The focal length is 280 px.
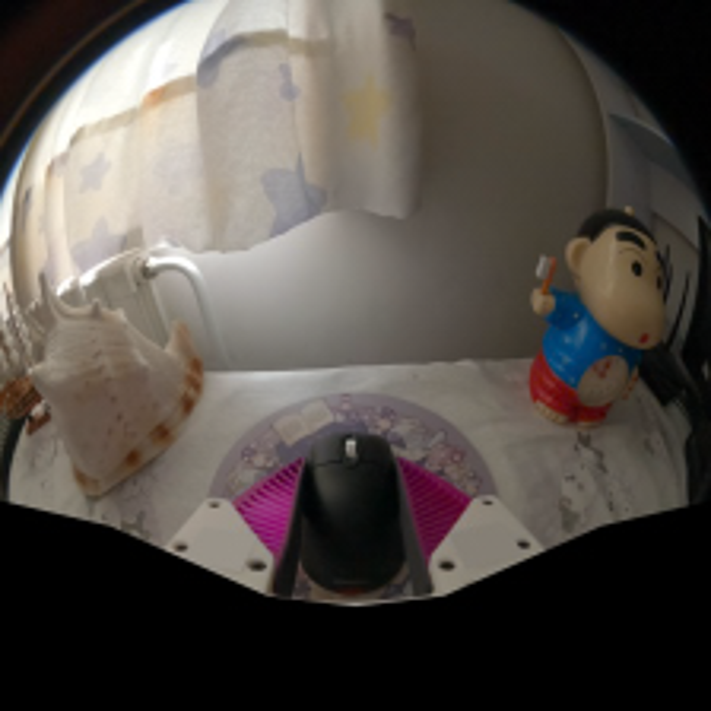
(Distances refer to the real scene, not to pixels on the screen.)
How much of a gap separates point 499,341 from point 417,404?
0.450 m

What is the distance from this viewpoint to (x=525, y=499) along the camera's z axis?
0.170 m

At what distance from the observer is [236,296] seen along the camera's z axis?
20.20 inches

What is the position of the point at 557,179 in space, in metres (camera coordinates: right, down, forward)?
(0.378, -0.329, 0.327)

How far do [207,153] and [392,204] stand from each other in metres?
0.252

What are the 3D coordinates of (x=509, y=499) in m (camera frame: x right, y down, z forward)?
(0.122, 0.116, 0.173)

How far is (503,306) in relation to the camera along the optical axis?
0.534 meters

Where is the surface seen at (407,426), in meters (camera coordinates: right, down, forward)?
(0.045, 0.063, 0.235)

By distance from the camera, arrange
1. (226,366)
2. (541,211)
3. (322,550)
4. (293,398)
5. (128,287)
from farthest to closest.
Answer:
1. (226,366)
2. (541,211)
3. (128,287)
4. (293,398)
5. (322,550)

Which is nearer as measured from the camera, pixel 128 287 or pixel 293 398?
pixel 293 398

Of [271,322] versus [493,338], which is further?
[493,338]

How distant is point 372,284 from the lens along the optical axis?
1.662ft

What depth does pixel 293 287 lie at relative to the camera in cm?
50.7

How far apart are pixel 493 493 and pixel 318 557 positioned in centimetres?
14.5

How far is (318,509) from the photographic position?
0.117 meters

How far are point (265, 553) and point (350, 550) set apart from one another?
0.192ft

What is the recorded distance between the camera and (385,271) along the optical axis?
490mm

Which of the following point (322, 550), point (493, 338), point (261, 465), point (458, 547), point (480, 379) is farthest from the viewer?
point (493, 338)

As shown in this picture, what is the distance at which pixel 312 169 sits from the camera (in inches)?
12.89

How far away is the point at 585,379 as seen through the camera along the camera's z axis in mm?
191

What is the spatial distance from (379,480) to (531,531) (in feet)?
0.485

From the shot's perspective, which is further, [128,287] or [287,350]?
[287,350]

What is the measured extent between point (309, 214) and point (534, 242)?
42.7 centimetres
